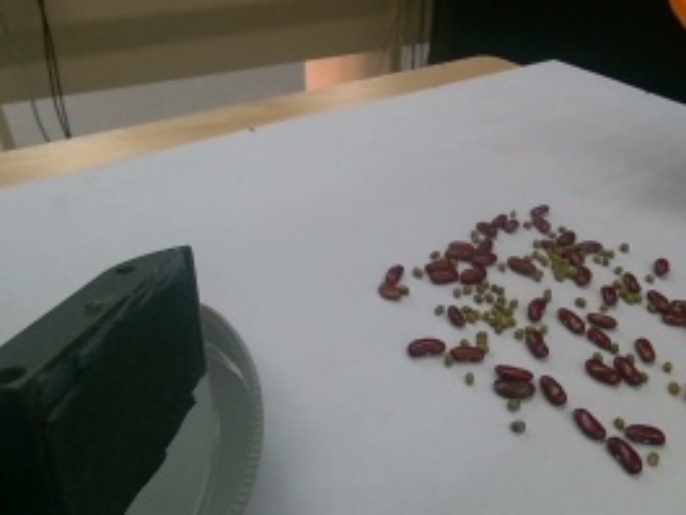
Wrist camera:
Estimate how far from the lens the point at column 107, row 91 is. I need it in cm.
145.3 cm.

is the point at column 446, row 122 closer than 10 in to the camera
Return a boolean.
False

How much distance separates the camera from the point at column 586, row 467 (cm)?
Maybe 20.3 cm.

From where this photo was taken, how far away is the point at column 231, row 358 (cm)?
Estimated at 22.2 cm.

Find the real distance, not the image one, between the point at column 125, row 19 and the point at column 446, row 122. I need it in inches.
It comes to 45.7 in.

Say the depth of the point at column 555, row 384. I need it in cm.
I'd estimate 22.9 cm.

